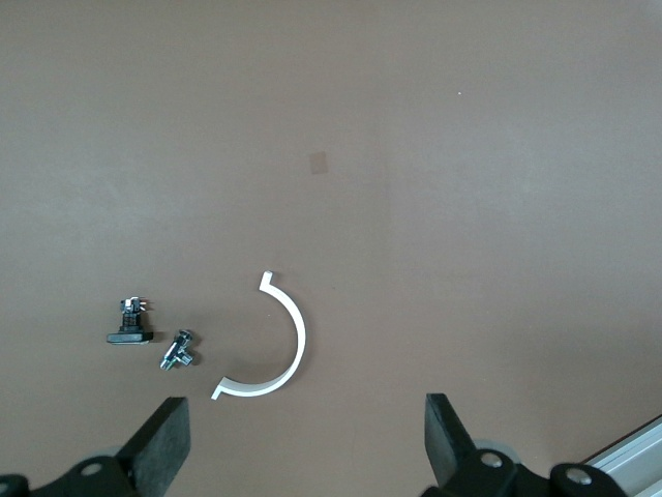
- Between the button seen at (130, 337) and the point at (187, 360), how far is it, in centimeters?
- about 8.4 centimeters
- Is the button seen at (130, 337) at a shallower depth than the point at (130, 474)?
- no
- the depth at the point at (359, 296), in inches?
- about 22.0 inches
